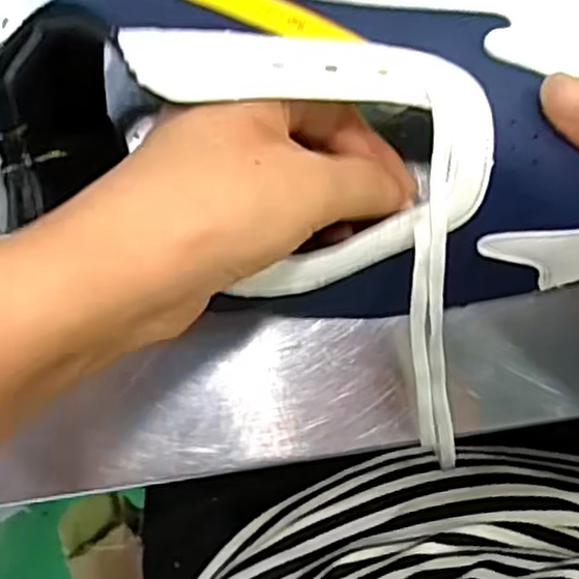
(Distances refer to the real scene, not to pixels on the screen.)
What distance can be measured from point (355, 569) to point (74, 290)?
0.594ft

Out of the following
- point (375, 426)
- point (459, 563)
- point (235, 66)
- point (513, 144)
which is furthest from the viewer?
point (375, 426)

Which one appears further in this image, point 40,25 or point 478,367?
point 478,367

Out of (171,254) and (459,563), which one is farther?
(459,563)

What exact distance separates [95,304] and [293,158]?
70 mm

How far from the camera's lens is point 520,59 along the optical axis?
242 millimetres

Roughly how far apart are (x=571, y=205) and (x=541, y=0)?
70 mm

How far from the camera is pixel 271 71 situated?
0.224m

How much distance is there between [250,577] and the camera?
36.7 cm

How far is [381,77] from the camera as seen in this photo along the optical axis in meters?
0.234

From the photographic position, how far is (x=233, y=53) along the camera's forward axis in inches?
8.70

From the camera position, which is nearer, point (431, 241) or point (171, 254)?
point (171, 254)

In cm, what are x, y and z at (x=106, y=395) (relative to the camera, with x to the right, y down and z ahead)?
(-8.0, 4.6, 32.9)

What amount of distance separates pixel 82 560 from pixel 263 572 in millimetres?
217

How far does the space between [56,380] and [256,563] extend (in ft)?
0.697

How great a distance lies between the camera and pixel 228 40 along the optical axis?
0.726 ft

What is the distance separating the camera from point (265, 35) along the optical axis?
0.225m

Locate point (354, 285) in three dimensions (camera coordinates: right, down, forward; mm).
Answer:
(24, -2, 276)

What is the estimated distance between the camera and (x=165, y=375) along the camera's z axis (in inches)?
12.90

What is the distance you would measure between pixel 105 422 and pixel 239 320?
7.7 cm

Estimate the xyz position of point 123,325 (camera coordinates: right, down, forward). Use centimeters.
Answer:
(-4.4, 1.0, 19.8)

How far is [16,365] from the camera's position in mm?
187

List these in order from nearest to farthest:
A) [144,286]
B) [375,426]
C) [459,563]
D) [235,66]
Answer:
[144,286] < [235,66] < [459,563] < [375,426]
